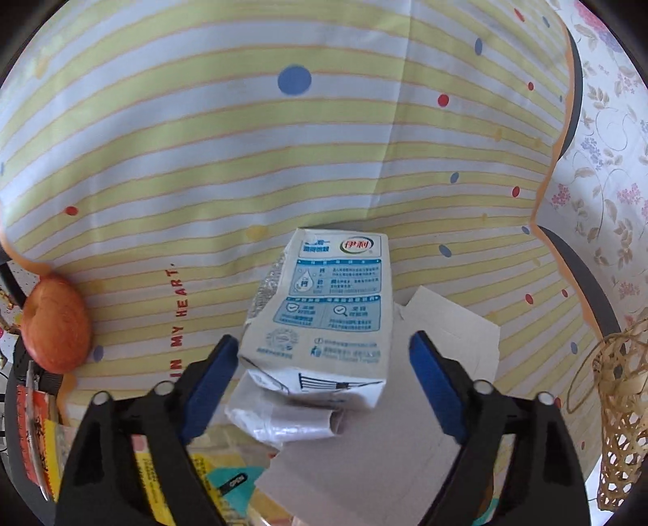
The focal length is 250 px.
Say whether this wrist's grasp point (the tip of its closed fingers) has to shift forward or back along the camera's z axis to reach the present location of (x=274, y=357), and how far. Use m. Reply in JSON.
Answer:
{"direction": "back", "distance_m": 0.031}

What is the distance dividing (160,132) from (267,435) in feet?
0.48

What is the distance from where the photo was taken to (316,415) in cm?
9.7

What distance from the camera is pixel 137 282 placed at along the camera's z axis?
0.15 meters

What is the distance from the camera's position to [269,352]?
4.01 inches

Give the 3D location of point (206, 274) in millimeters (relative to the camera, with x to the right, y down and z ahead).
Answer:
(-86, 1, 171)

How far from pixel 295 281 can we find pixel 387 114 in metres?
0.11

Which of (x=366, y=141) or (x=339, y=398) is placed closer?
(x=339, y=398)

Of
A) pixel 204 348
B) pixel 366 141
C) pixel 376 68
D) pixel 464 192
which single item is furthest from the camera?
pixel 464 192

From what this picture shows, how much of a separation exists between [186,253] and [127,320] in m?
0.09

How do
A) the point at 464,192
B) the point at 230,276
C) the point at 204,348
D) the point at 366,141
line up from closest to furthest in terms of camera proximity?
the point at 366,141
the point at 204,348
the point at 230,276
the point at 464,192

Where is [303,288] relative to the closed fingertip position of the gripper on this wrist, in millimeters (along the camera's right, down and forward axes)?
(-11, -27, 3)

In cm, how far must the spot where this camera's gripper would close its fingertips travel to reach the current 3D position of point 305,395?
3.4

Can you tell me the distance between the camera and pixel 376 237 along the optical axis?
15.8 centimetres

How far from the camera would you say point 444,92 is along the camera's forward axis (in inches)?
4.45

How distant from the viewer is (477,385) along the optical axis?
6.8cm

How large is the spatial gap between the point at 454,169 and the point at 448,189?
2.1 centimetres

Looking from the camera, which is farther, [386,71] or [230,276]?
[230,276]

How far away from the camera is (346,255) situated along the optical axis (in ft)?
0.49

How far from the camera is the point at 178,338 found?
15.1 cm

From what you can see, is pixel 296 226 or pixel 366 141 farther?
pixel 296 226

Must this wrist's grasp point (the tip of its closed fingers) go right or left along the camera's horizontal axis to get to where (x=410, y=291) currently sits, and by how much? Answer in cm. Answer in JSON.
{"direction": "right", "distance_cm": 6.7}

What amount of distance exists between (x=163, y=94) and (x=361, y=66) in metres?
0.09

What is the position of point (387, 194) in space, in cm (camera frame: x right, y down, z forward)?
(4.6, -5.7, 16.9)

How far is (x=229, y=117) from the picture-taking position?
0.295 ft

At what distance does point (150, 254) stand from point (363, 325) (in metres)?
0.14

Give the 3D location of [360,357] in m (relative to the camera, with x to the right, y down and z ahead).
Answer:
(0.015, 0.035, 0.099)
